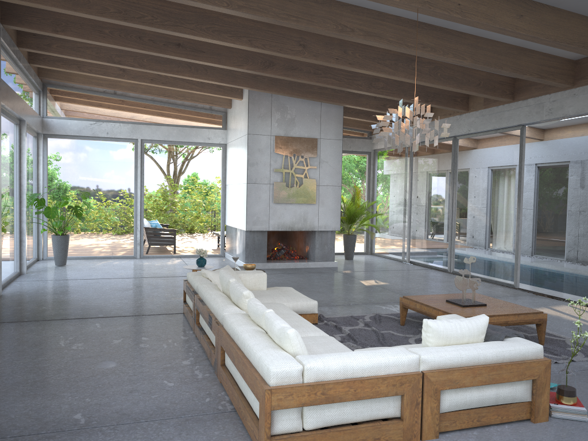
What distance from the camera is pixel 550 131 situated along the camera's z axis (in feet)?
43.4

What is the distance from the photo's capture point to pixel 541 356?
3381 mm

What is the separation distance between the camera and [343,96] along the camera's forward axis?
9990 millimetres

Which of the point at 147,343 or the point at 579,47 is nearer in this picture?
the point at 147,343

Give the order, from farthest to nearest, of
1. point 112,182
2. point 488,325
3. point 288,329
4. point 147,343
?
point 112,182, point 147,343, point 488,325, point 288,329

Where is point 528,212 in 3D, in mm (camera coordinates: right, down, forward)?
(6354, -226, 13793)

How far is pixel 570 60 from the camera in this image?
7.29m

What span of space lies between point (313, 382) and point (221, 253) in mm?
9446

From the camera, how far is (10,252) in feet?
27.1

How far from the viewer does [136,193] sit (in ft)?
37.5

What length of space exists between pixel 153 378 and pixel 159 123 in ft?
27.7

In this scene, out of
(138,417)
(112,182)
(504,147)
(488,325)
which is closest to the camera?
(138,417)

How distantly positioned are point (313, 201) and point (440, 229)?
2716 mm

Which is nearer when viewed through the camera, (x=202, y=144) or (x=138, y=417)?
(x=138, y=417)

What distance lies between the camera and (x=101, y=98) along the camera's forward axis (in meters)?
11.1

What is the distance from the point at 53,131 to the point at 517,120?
912cm

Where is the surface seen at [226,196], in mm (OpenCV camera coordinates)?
(-1589, -575, 11991)

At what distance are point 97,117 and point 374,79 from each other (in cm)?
612

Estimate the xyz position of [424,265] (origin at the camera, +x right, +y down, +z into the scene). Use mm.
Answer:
(2867, 977, 11175)

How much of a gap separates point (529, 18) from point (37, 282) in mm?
7836

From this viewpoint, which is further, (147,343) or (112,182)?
(112,182)

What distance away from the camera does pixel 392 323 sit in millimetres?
5932

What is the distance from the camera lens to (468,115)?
957 cm
